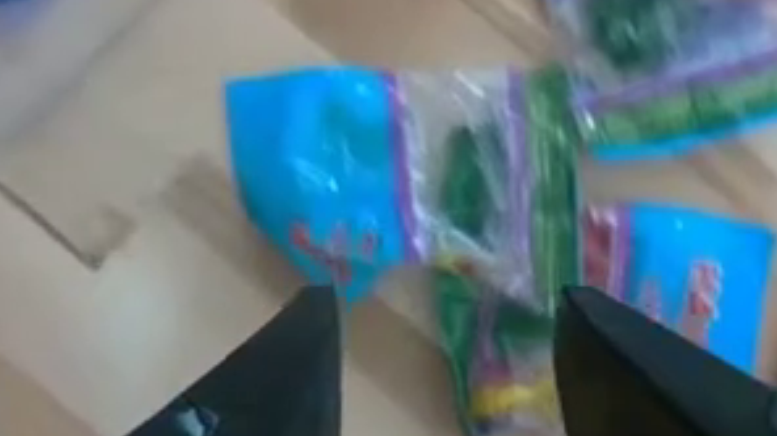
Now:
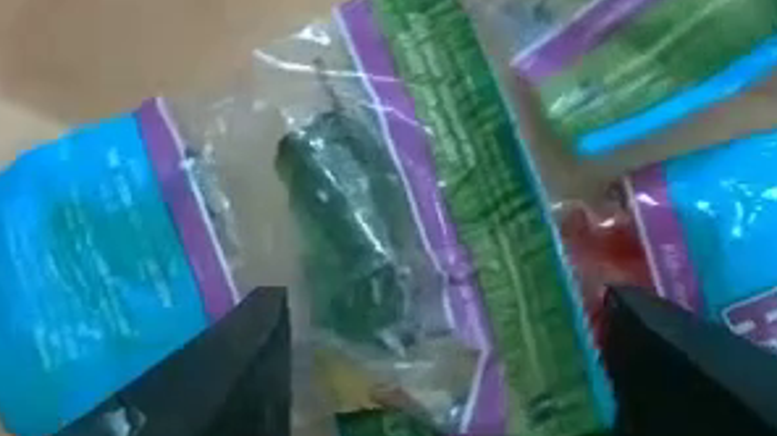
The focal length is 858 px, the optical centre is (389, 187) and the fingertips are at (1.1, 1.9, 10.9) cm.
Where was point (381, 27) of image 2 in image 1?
[525, 93]
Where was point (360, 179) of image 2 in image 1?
[496, 162]
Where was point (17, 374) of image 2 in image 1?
[277, 177]
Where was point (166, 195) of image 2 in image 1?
[391, 127]
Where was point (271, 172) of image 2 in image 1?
[452, 140]
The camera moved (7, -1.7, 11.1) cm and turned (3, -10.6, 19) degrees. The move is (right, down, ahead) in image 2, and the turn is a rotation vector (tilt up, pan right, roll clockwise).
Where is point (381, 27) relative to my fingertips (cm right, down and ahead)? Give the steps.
Same point in image 1: (525, 93)
Lens distortion: small
Corrected for the turn = (525, 93) rotated by (-3, 10.6, -19) degrees = (657, 67)
Disparity in x = 657 - 381 = 276 px
Pixels from centre = 657 - 389 = 268 px
Depth = (focal length × move right - pixels from centre × move ahead) / disparity = (858 × 7 - 268 × 11.1) / 276 = (6006 - 2974.8) / 276 = 3031.2 / 276 = 11.0 cm
Right of the camera = (x - centre x) × depth / focal length = (381 - 389) × 11.0 / 858 = -0.1 cm
Down from the camera = (y - centre y) × depth / focal length = (27 - 187) × 11.0 / 858 = -2.1 cm
Offset = (right, down, depth) - fingertips = (-0.1, -2.1, 11.0) - (1.1, 1.9, 10.9) = (-1.2, -4.0, 0.1) cm
Between the fingers? no
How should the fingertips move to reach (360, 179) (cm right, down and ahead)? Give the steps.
Same point in image 1: (496, 162)
Lens distortion: small
Corrected for the turn = (496, 162) rotated by (-3, 10.6, -19) degrees = (652, 145)
Disparity in x = 652 - 360 = 292 px
Pixels from centre = 652 - 389 = 263 px
Depth = (focal length × move right - pixels from centre × move ahead) / disparity = (858 × 7 - 263 × 11.1) / 292 = (6006 - 2919.3) / 292 = 3086.7 / 292 = 10.6 cm
Right of the camera = (x - centre x) × depth / focal length = (360 - 389) × 10.6 / 858 = -0.4 cm
Down from the camera = (y - centre y) × depth / focal length = (179 - 187) × 10.6 / 858 = -0.1 cm
Offset = (right, down, depth) - fingertips = (-0.4, -0.1, 10.6) - (1.1, 1.9, 10.9) = (-1.5, -2.0, -0.3) cm
Between the fingers? no
